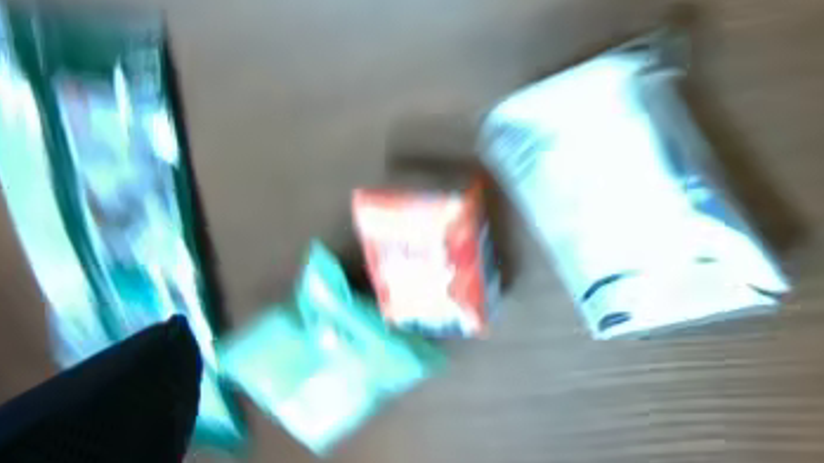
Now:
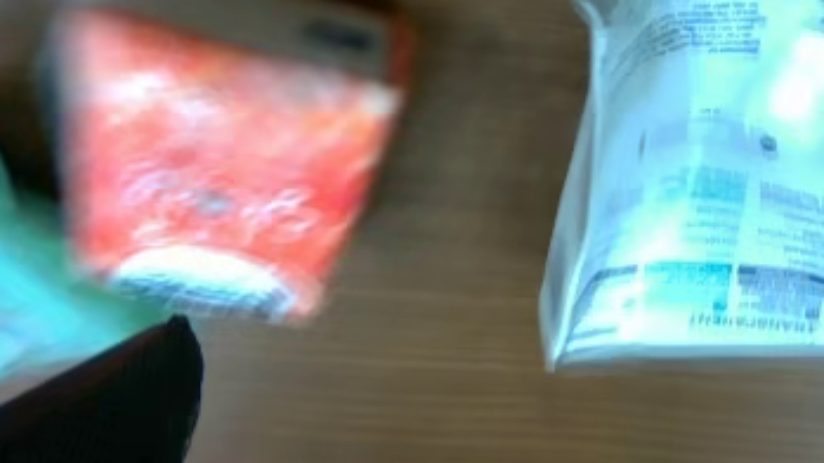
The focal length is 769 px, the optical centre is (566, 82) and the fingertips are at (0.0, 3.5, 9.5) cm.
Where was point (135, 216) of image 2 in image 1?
[393, 285]
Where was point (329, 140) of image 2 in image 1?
[445, 227]
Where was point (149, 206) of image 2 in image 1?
[396, 279]
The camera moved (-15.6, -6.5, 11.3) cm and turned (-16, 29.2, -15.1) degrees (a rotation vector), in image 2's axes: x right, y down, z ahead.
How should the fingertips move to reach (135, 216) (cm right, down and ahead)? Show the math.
Match in image 1: (393, 285)
Lens distortion: small
With the camera's turn undone = (393, 285) rotated by (16, -29.2, 15.1) degrees = (-142, -38)
Shift in x = -142 - 135 = -277 px
Pixels from centre = -142 - 566 = -708 px
Depth = (focal length * move right - pixels from centre * move ahead) / shift = (769 * (-15.6) - (-708) * 11.3) / (-277) = (-11996.4 - (-8000.4)) / (-277) = -3996 / (-277) = 14.4 cm
Right of the camera = (x - centre x) * depth / focal length = (135 - 566) * 14.4 / 769 = -8.1 cm
Down from the camera = (y - centre y) * depth / focal length = (216 - 82) * 14.4 / 769 = 2.5 cm
Offset = (right, down, depth) - fingertips = (-8.1, 2.5, 14.4) - (0.0, 3.5, 9.5) = (-8.1, -1.0, 4.9) cm
Between the fingers? no
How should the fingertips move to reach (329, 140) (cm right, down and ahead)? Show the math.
Match in image 1: (445, 227)
Lens distortion: small
With the camera's turn undone = (445, 227) rotated by (16, -29.2, 15.1) degrees = (-47, -91)
Shift in x = -47 - 329 = -376 px
Pixels from centre = -47 - 566 = -613 px
Depth = (focal length * move right - pixels from centre * move ahead) / shift = (769 * (-15.6) - (-613) * 11.3) / (-376) = (-11996.4 - (-6926.9)) / (-376) = -5069.5 / (-376) = 13.5 cm
Right of the camera = (x - centre x) * depth / focal length = (329 - 566) * 13.5 / 769 = -4.2 cm
Down from the camera = (y - centre y) * depth / focal length = (140 - 82) * 13.5 / 769 = 1.0 cm
Offset = (right, down, depth) - fingertips = (-4.2, 1.0, 13.5) - (0.0, 3.5, 9.5) = (-4.2, -2.5, 4.0) cm
Between the fingers? no
